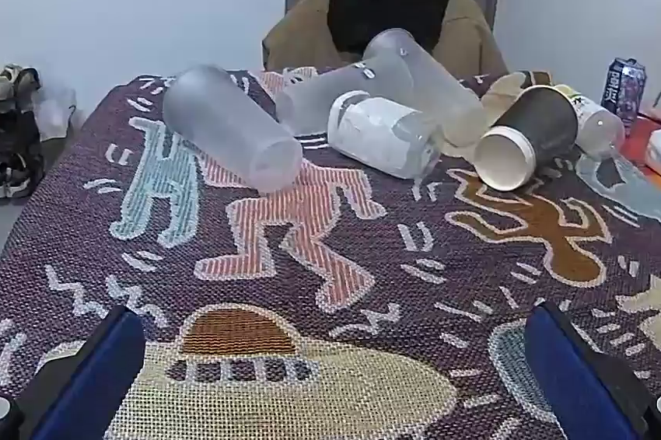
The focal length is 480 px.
Does the frosted cup at [208, 110] come in narrower than 10 cm?
(a) No
(b) Yes
Answer: b
To reach the frosted cup at [208, 110], does the dark paper cup at [536, 130] need to go left or right, judging by the image?
(a) right
(b) left
Answer: b
